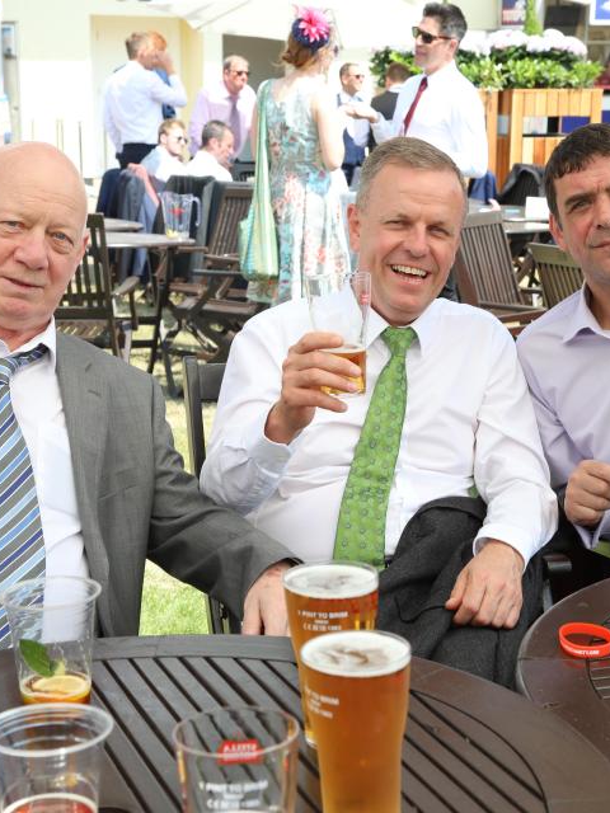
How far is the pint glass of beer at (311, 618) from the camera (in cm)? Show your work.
Edges: (290, 570), (314, 745)
Actual size ≈ 19.7 cm
Size in the image = √((314 − 290)² + (745 − 570)²) = 177 px
Focal length ≈ 1200 px
Distance from the camera = focal length × actual size / size in the image = 1200 × 19.7 / 177 = 133.6 cm
